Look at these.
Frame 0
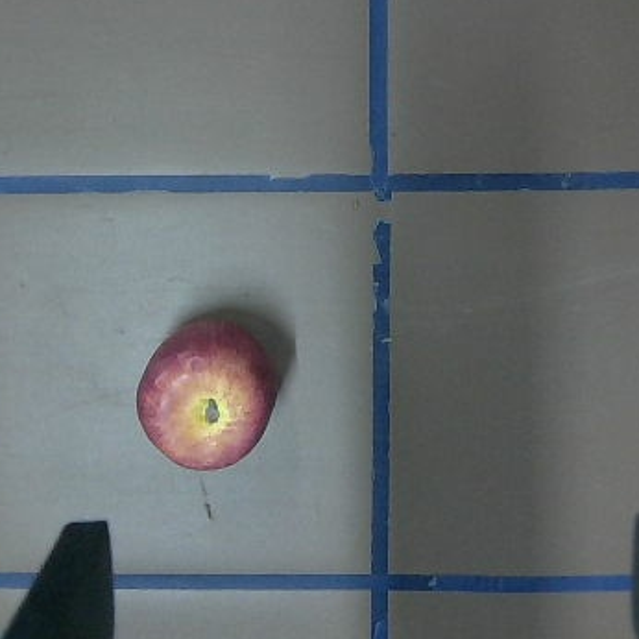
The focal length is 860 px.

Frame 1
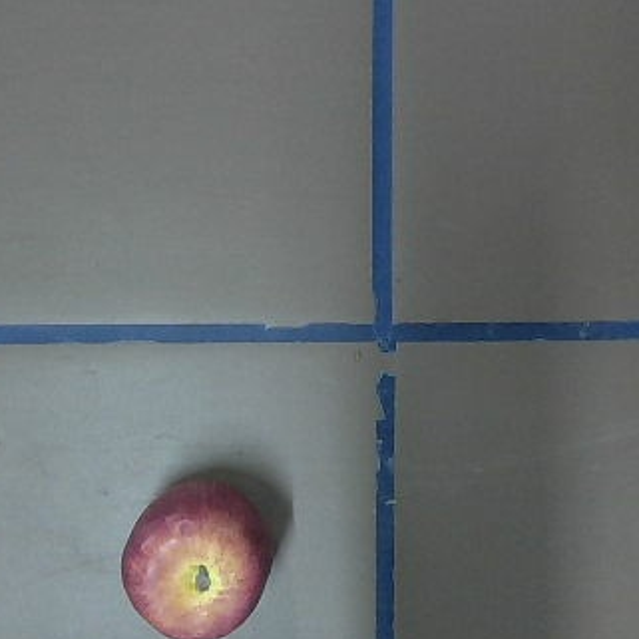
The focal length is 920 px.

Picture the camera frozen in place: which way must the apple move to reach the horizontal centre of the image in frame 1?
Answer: Right
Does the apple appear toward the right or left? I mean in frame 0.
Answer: Left
